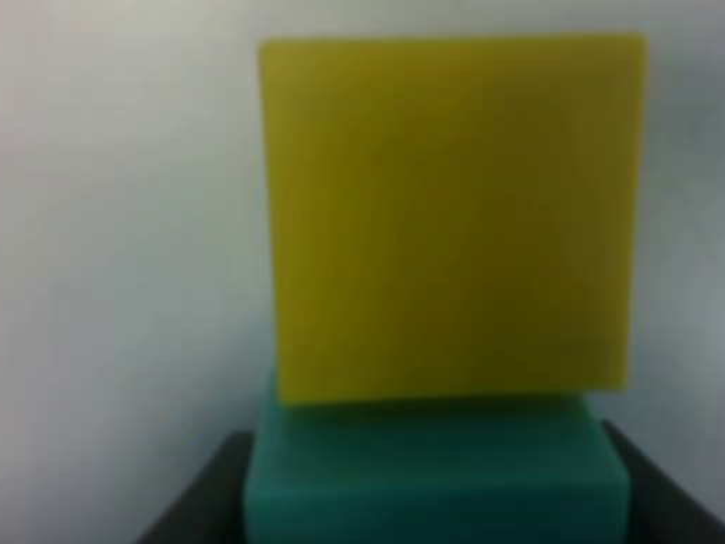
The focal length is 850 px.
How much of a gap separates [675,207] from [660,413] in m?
0.036

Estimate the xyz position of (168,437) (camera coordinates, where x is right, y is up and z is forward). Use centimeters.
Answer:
(-3.2, -2.7, 14.1)

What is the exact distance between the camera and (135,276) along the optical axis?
0.437 ft

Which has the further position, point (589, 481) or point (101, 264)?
point (101, 264)

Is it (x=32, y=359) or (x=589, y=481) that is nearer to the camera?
(x=589, y=481)

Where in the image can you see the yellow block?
[452,214]

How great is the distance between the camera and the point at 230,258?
134 millimetres

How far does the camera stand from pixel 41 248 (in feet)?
0.430

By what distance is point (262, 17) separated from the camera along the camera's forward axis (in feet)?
0.410

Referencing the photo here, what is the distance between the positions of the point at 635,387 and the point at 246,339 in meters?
0.066

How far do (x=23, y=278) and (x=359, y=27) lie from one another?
64 millimetres

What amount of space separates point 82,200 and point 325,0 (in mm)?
47

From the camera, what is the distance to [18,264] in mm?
132

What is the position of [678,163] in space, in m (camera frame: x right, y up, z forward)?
(0.051, 0.017, 0.136)

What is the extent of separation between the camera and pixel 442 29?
12.7cm

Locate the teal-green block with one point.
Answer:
[437, 498]

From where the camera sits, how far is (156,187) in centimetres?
13.0

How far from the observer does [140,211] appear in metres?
0.131
